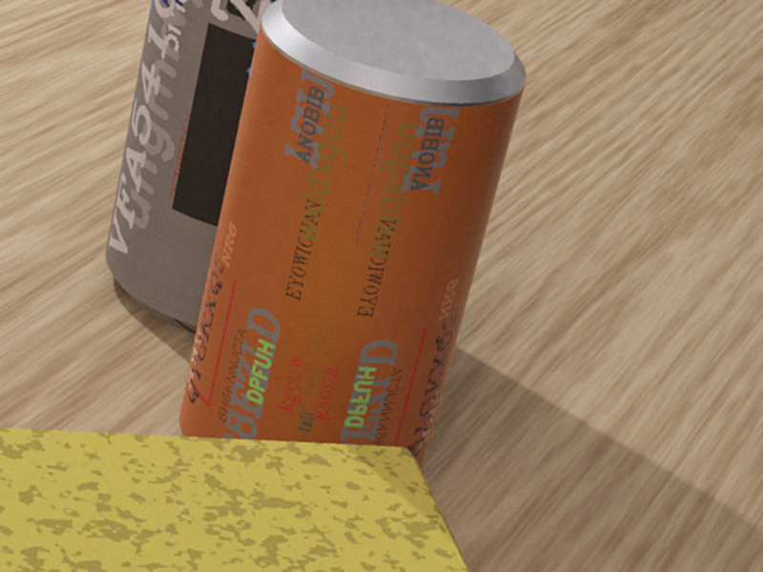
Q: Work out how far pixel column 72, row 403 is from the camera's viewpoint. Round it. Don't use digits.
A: Twenty-four inches.
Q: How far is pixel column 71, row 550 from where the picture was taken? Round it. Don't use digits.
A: Eighteen inches.
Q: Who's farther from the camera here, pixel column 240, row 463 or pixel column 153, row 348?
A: Pixel column 153, row 348.
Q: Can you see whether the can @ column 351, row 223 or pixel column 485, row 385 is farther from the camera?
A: Pixel column 485, row 385.
